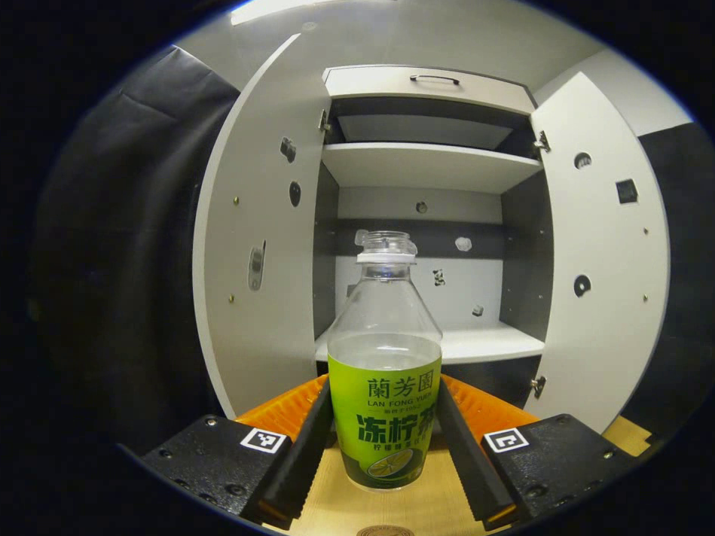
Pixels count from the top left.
[request] how about the surface at (267, 115), is it farther than 10 centimeters from the camera
(Y/N)
[reply] Y
[request] Give me the depth of the surface at (218, 388).
[reply] About 16.1 centimeters
[request] How far does the camera sit from the surface at (545, 417)?
[reply] About 25.4 centimeters
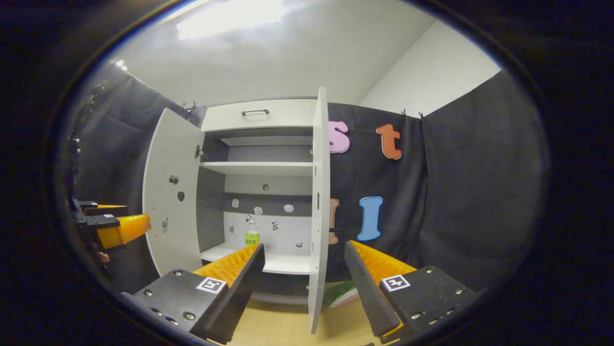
[request] how about the surface at (236, 288), is it farther than 5 centimeters from the camera
(Y/N)
[reply] Y
[request] Give me the depth of the surface at (417, 215).
[reply] About 89.3 centimeters
[request] How far does the camera sit from the surface at (335, 57)?
[reply] About 142.8 centimeters
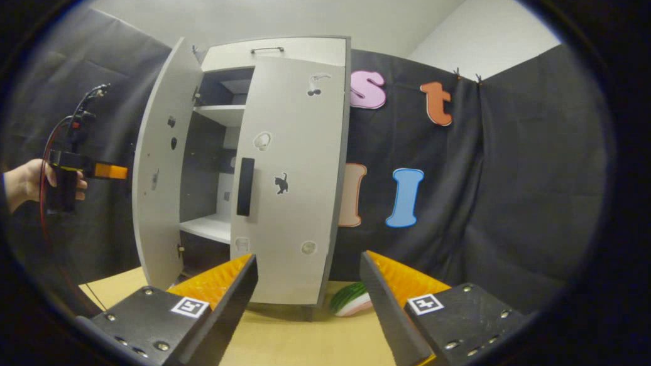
[request] how about the surface at (207, 162), is it farther than 100 centimeters from the camera
(Y/N)
[reply] N
[request] Give me the depth of the surface at (305, 324).
[reply] About 54.0 centimeters
[request] How far does the camera sit from the surface at (193, 38)?
[reply] About 135.3 centimeters
